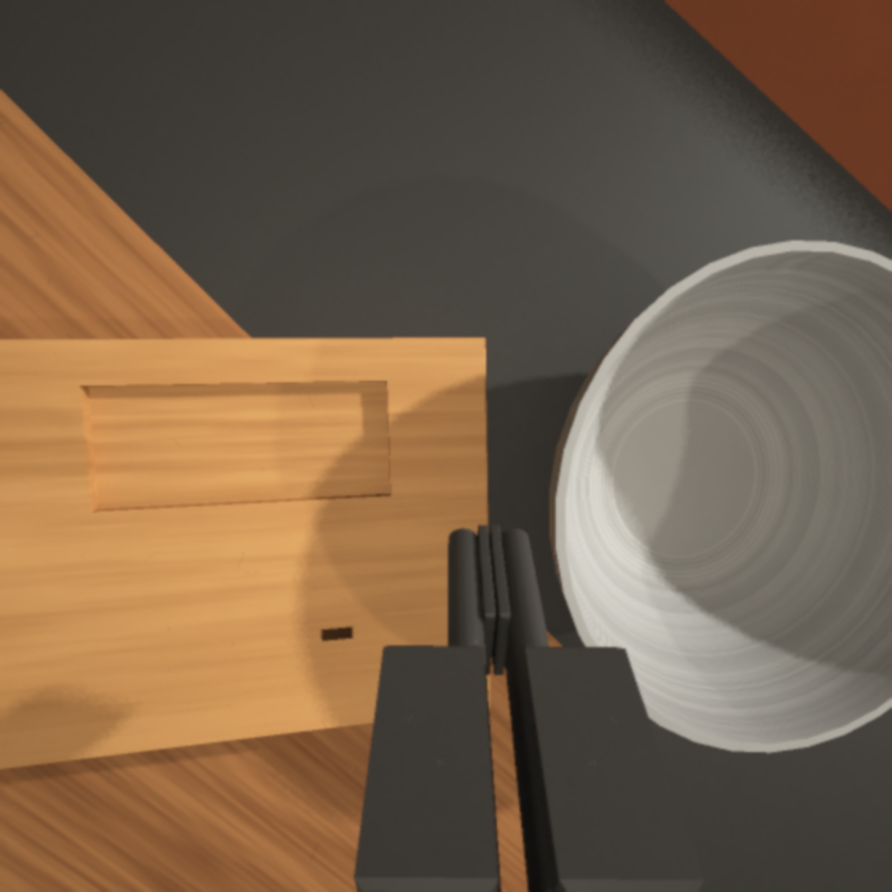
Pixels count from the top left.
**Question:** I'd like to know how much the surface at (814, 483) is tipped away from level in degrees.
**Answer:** 41°

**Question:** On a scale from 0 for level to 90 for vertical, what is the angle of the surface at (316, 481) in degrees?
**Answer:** 0°

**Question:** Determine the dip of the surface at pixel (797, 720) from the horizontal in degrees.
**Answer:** 77°

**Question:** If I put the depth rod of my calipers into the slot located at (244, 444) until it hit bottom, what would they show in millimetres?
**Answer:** 5 millimeters

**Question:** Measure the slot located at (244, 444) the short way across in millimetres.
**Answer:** 42 millimeters

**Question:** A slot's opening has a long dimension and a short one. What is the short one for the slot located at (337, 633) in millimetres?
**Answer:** 5 millimeters

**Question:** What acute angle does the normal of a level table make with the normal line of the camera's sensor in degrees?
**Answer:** 11°

